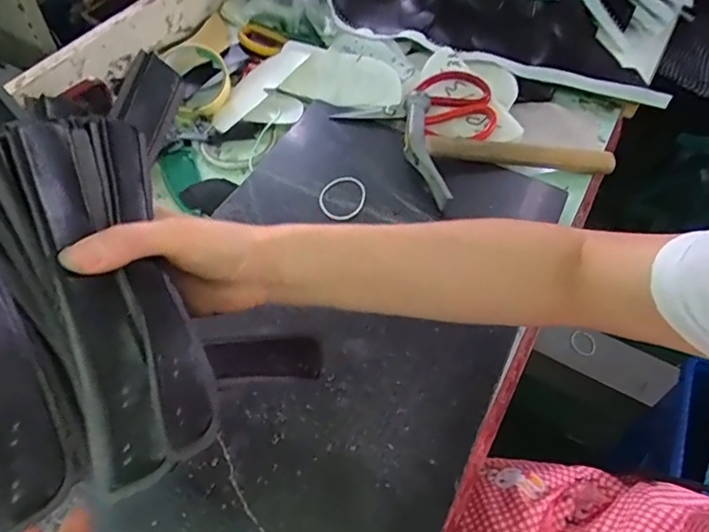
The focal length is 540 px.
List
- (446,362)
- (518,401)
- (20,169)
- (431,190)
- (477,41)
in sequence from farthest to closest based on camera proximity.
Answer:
1. (518,401)
2. (477,41)
3. (431,190)
4. (446,362)
5. (20,169)

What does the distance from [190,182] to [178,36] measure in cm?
22.7

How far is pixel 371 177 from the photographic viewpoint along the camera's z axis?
55.6 centimetres

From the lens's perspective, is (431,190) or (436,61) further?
(436,61)

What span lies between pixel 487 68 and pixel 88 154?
1.662 ft

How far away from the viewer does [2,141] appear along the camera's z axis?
247 mm

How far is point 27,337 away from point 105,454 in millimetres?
68

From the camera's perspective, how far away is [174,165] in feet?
1.930

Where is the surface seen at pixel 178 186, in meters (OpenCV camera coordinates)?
(-0.188, -0.085, 0.578)

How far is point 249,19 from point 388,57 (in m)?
0.198

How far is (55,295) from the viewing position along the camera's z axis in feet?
0.856

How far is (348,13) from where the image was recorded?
0.695 meters

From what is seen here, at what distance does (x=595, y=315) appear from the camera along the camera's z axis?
35.3 centimetres

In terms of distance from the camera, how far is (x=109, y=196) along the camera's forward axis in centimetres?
28.1

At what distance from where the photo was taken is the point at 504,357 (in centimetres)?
44.6

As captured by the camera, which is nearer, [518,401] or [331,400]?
[331,400]

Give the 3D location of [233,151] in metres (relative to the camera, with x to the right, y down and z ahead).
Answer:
(-0.135, -0.128, 0.604)

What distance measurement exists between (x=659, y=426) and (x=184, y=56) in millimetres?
926

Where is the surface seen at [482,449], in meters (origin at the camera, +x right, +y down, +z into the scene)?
(0.104, 0.150, 0.443)

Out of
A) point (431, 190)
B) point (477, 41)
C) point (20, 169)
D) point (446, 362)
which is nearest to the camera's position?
point (20, 169)

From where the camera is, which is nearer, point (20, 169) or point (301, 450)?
point (20, 169)

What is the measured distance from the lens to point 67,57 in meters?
0.567

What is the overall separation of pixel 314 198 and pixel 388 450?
0.257 m
